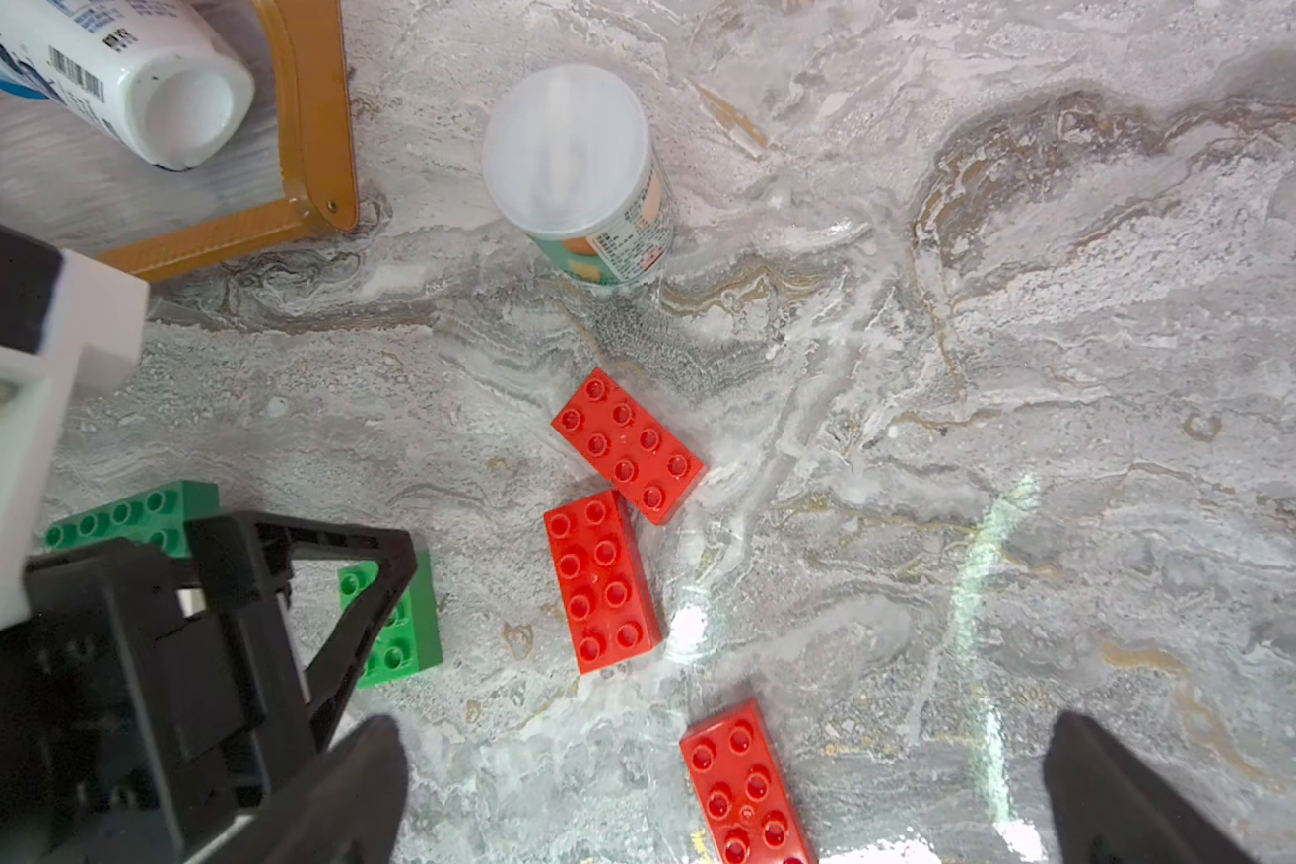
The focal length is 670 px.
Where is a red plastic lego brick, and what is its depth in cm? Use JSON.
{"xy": [754, 826], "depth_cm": 25.1}
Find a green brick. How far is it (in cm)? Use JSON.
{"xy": [406, 649], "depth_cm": 27.9}
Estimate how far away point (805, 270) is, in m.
0.311
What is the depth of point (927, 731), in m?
0.267
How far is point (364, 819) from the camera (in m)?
0.086
